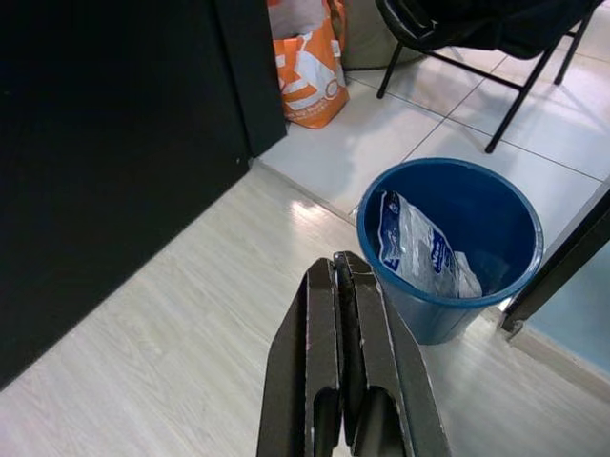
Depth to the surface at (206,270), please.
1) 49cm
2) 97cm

2

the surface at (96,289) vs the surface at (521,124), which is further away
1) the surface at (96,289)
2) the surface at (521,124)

2

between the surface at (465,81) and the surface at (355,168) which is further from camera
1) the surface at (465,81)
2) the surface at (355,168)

1

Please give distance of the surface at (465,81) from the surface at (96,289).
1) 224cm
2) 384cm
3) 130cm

3

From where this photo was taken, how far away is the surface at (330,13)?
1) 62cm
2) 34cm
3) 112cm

3

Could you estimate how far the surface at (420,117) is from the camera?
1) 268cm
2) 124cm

2

